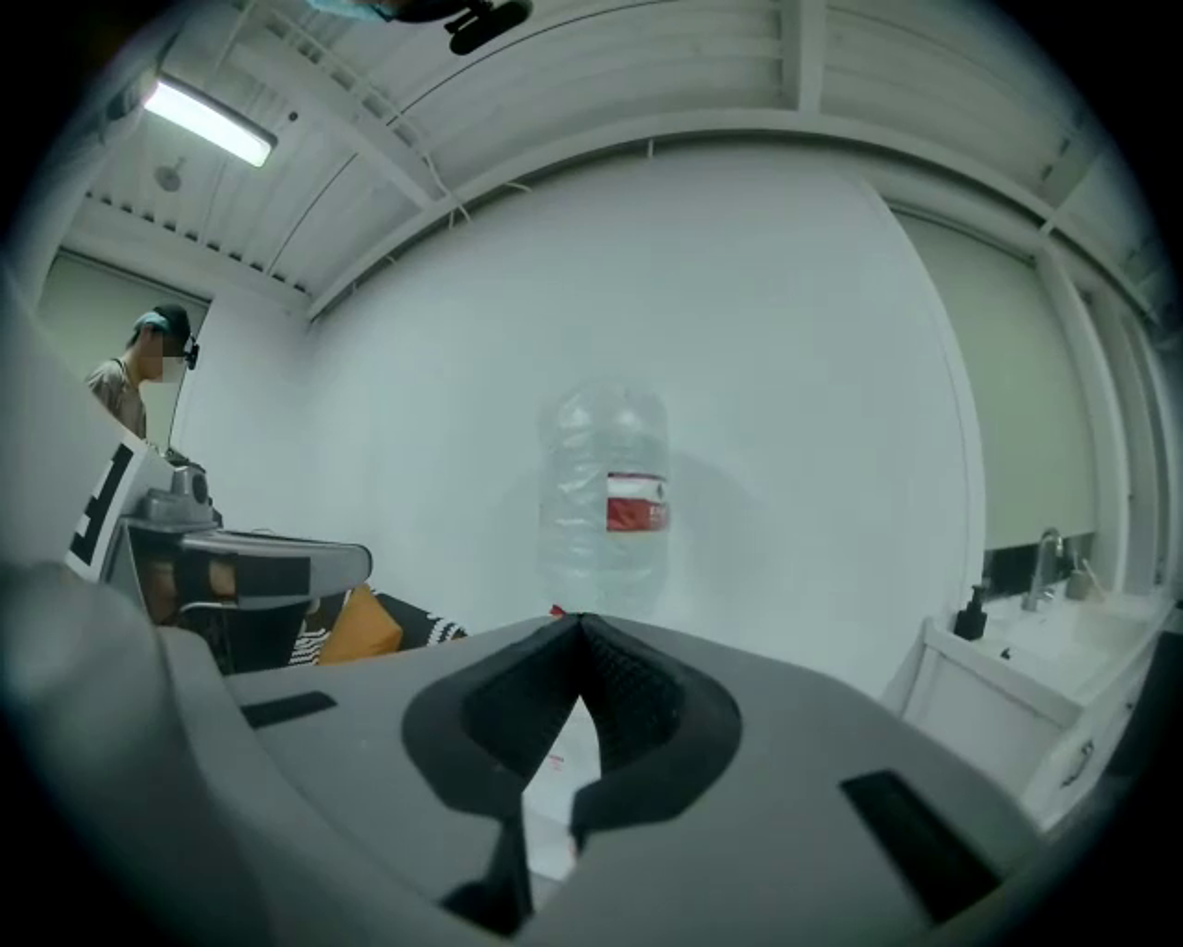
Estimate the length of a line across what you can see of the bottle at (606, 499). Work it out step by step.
Physical size: about 23.9 cm
Edges: (541, 498), (668, 500)
Size in the image = sqrt((668 - 541)^2 + (500 - 498)^2) = 127 px
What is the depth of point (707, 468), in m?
0.66
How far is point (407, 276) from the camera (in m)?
1.31
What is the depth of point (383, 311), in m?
1.34
